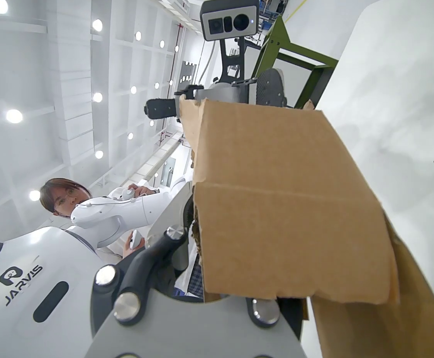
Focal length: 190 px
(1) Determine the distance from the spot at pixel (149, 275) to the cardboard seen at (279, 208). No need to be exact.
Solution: 54 mm
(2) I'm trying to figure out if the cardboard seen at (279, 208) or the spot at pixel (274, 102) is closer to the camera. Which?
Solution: the cardboard seen at (279, 208)
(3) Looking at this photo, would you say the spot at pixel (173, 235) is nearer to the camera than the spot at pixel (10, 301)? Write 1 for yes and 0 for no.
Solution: 1
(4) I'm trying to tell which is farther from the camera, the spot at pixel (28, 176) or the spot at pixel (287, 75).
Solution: the spot at pixel (28, 176)
